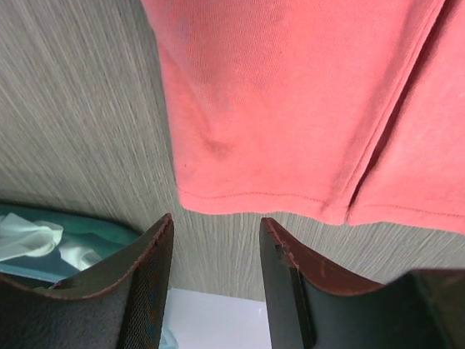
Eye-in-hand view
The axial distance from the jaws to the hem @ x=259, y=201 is 6.4 centimeters.
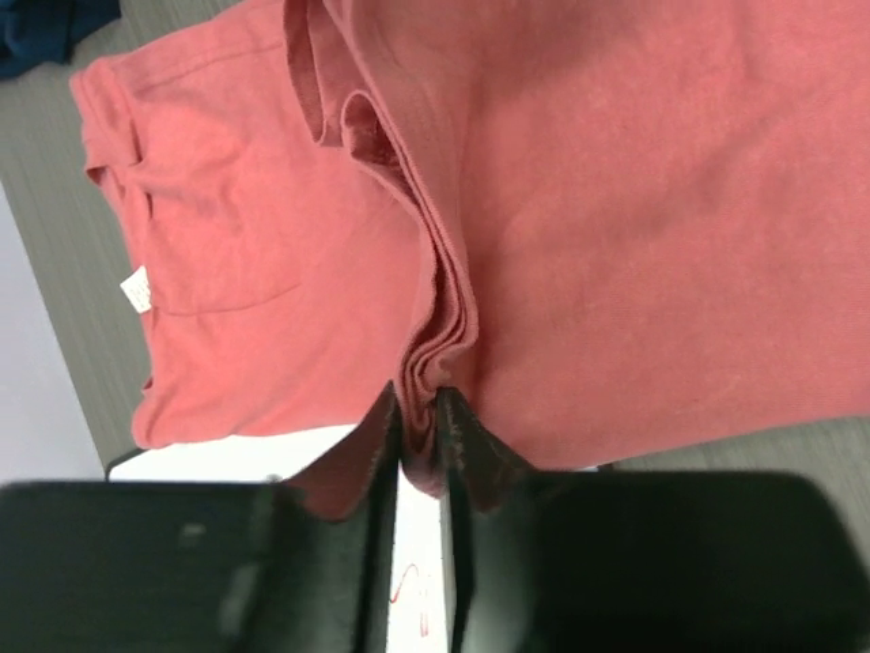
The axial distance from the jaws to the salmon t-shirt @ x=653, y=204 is 7.6 centimeters.
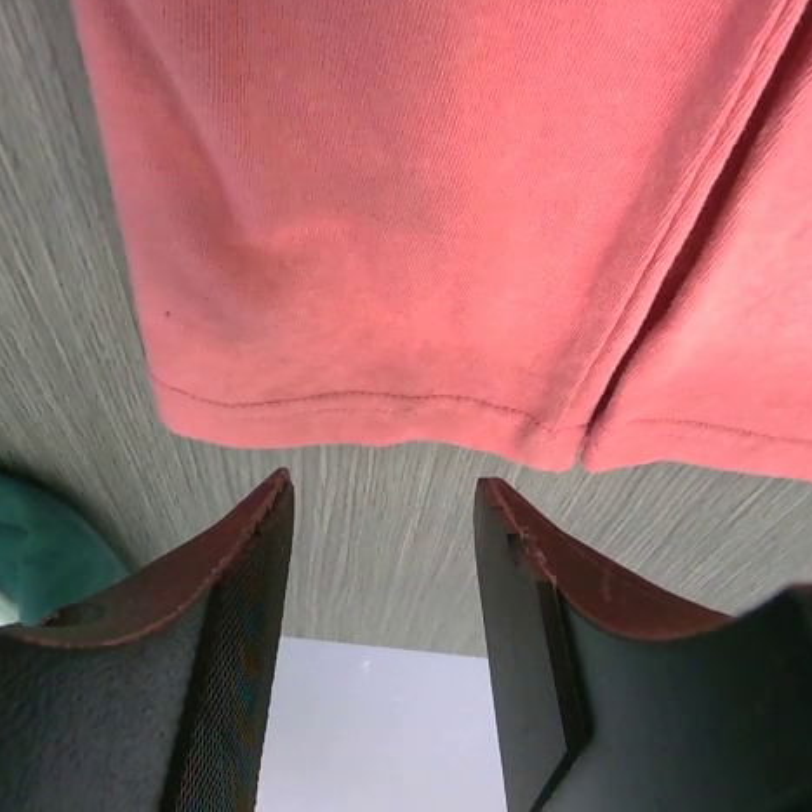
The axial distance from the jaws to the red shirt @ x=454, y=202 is 4.1 centimeters.
